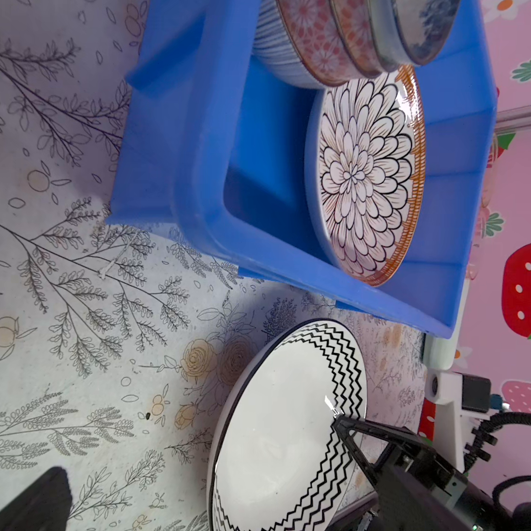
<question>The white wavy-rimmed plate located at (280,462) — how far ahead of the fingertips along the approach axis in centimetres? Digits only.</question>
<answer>14.8</answer>
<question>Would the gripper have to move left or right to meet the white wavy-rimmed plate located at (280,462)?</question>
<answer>right</answer>
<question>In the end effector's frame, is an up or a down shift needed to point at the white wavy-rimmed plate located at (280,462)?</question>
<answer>down</answer>
